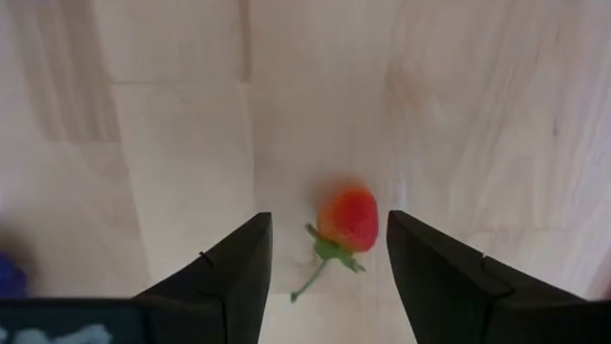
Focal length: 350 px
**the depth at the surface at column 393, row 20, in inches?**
4.5

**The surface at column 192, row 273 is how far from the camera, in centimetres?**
6.5

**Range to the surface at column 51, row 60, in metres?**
0.108

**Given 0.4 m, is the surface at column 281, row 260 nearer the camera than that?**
yes

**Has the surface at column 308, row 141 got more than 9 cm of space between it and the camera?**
yes

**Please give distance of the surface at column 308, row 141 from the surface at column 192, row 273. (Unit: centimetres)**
7.6

